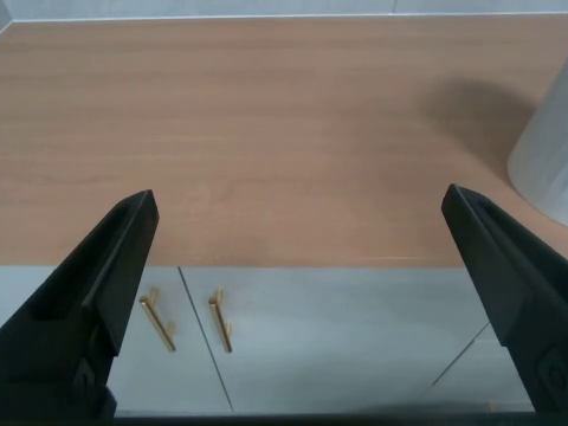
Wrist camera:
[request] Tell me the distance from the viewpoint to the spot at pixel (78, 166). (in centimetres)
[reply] 47.9 cm
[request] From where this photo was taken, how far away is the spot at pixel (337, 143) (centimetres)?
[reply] 51.7 cm
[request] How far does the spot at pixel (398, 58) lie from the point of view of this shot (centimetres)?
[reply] 68.9 cm
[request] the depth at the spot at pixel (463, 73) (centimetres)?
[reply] 65.7 cm
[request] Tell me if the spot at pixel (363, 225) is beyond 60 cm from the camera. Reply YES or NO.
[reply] NO
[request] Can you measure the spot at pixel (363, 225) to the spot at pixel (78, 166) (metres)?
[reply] 0.360 m
